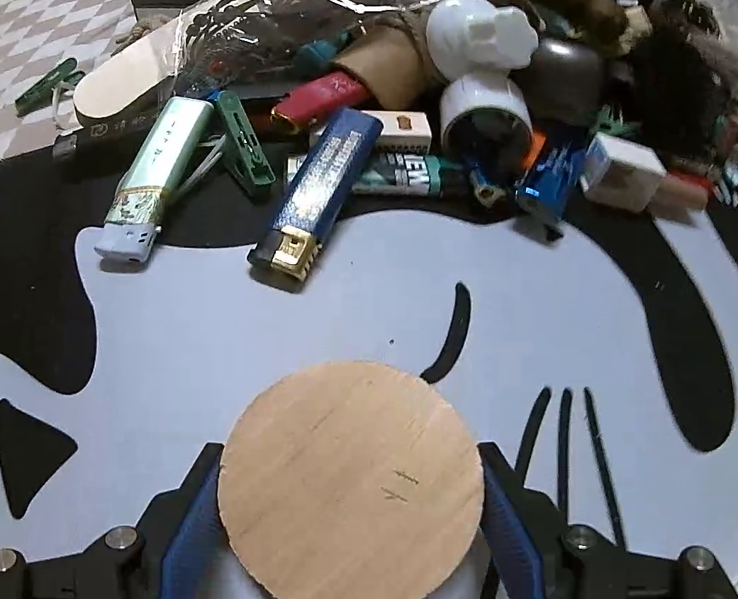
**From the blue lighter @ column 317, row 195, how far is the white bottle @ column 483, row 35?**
10.4 cm

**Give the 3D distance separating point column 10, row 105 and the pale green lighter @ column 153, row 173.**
18.7 cm

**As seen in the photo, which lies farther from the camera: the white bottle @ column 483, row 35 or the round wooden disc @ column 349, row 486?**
the white bottle

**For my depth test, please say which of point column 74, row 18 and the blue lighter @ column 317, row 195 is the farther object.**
point column 74, row 18

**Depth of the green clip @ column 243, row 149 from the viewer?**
17.0 cm

